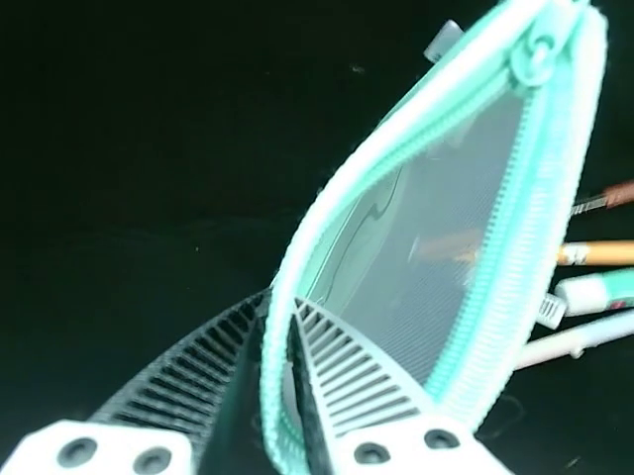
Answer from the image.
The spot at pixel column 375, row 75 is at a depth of 12.1 inches.
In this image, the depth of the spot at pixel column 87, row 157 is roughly 13.4 inches.
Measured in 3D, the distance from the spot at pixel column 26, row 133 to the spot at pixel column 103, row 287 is 5.4 inches.
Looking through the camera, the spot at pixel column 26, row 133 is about 13.8 inches away.
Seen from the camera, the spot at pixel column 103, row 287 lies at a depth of 13.2 inches.
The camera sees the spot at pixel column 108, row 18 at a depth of 13.4 inches.
